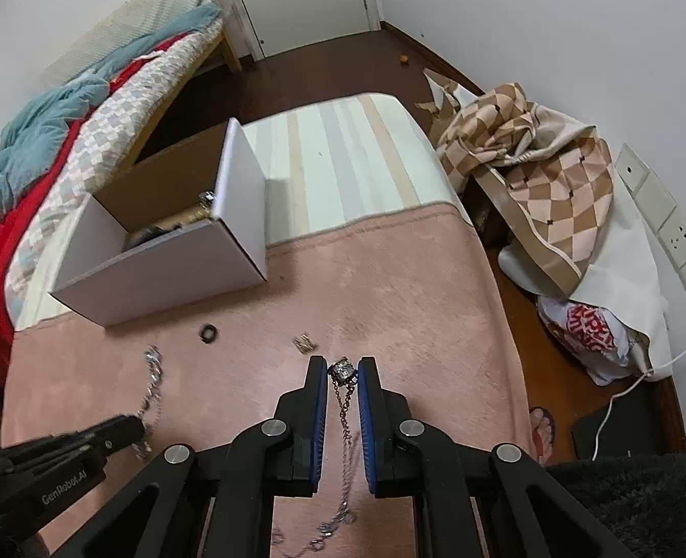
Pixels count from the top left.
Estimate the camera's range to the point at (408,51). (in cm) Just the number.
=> 143.8
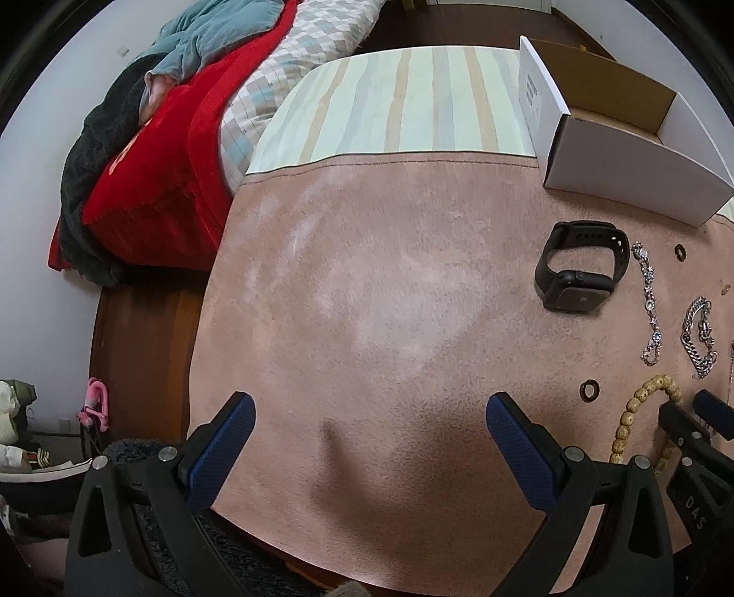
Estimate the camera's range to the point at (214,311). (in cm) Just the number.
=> 21.5
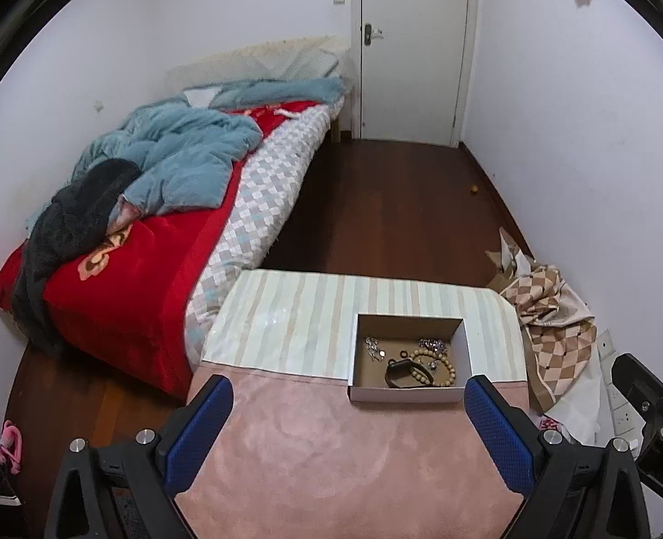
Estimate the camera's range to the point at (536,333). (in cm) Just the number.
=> 73.8
